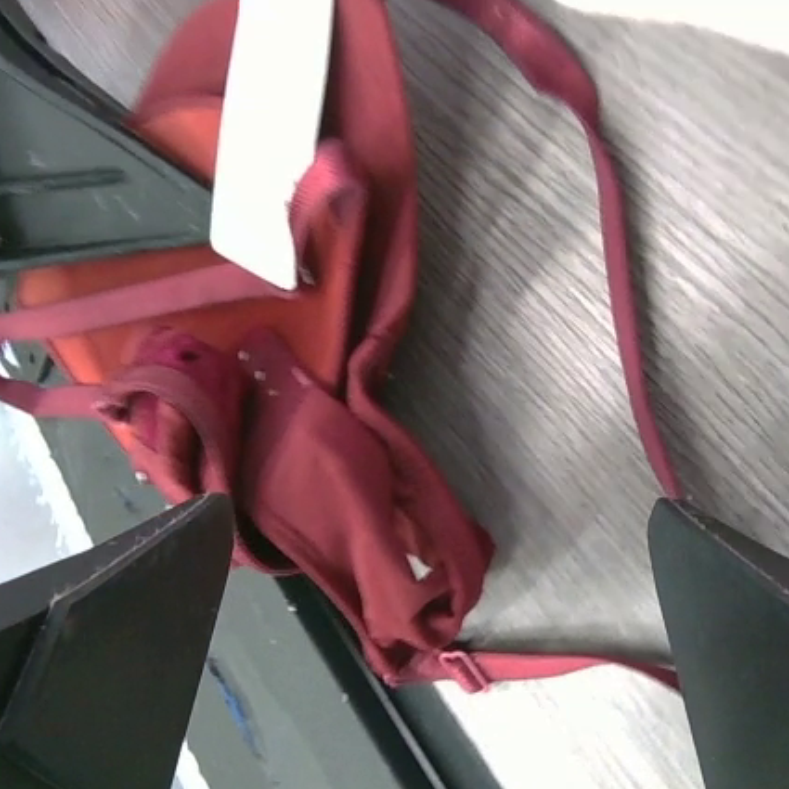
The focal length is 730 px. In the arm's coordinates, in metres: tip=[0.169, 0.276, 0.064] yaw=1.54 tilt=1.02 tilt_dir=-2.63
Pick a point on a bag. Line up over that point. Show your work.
Bag: pixel (234, 387)
Spot straight below the gripper: (559, 487)
Offset right in the image ≈ -0.067 m
Offset up in the image ≈ 0.025 m
Image right, in the arm's axes = (cos(yaw), sin(yaw)) = (cos(1.54), sin(1.54)) = (0.031, 1.000)
Image up, in the arm's axes = (-sin(yaw), cos(yaw)) = (-1.000, 0.031)
Move = offset right × image right + offset up × image up = -0.067 × (0.031, 1.000) + 0.025 × (-1.000, 0.031) = (-0.027, -0.066) m
New position = tip + move = (0.169, 0.276) + (-0.027, -0.066) = (0.142, 0.210) m
Length of the move = √((-0.027)² + (-0.066)²) = 0.071 m
Lined up already (within 0.02 m)? 0.071 ≥ 0.02, so no
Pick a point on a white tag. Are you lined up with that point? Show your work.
White tag: pixel (275, 82)
Spot straight below the gripper: (559, 487)
Offset right in the image ≈ -0.055 m
Offset up in the image ≈ 0.101 m
Image right, in the arm's axes = (cos(yaw), sin(yaw)) = (cos(1.54), sin(1.54)) = (0.031, 1.000)
Image up, in the arm's axes = (-sin(yaw), cos(yaw)) = (-1.000, 0.031)
Move = offset right × image right + offset up × image up = -0.055 × (0.031, 1.000) + 0.101 × (-1.000, 0.031) = (-0.103, -0.052) m
New position = tip + move = (0.169, 0.276) + (-0.103, -0.052) = (0.066, 0.224) m
Length of the move = √((-0.103)² + (-0.052)²) = 0.115 m
Lined up (within 0.02 m)? 0.115 ≥ 0.02, so no
